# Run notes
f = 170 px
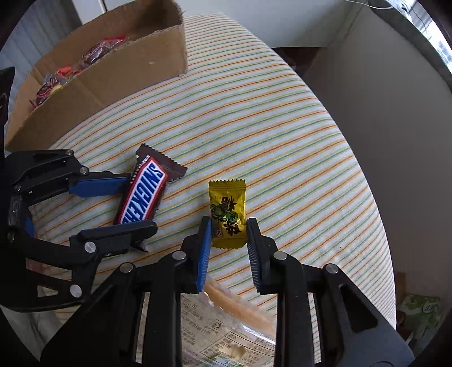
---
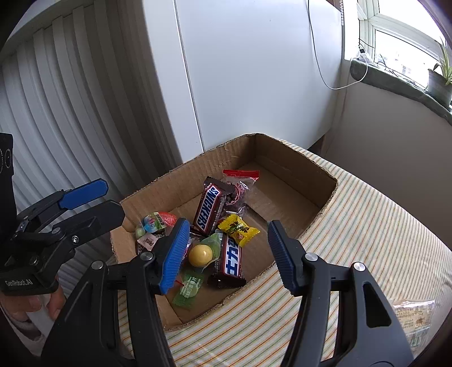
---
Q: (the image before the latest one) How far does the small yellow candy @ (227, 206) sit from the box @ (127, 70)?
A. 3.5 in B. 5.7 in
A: B.
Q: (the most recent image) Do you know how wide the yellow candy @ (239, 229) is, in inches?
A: 0.9 in.
